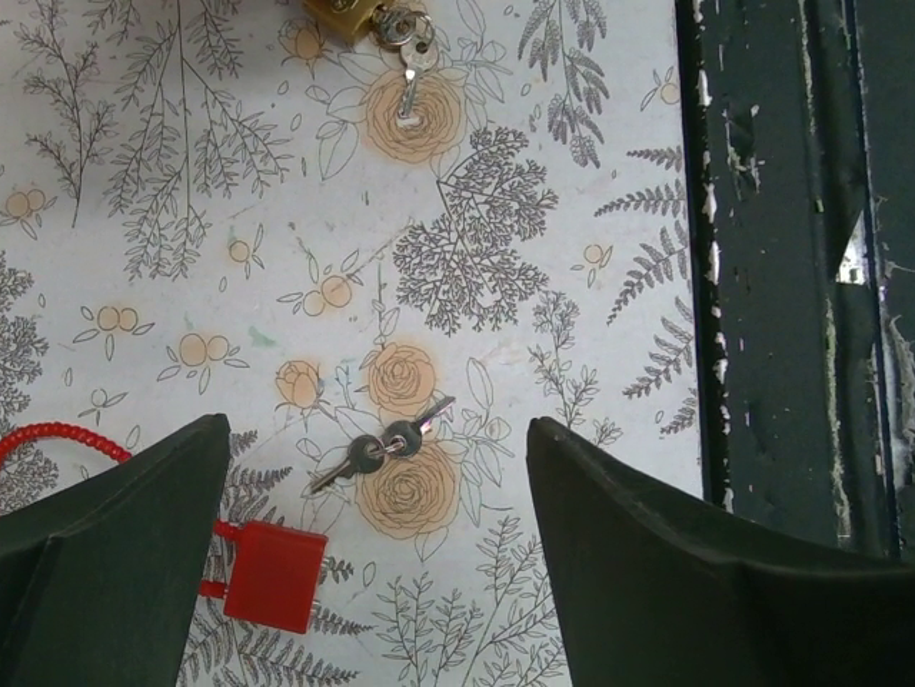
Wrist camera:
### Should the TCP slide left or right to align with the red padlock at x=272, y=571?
left

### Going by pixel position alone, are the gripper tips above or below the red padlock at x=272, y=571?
above

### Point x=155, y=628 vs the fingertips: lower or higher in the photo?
lower

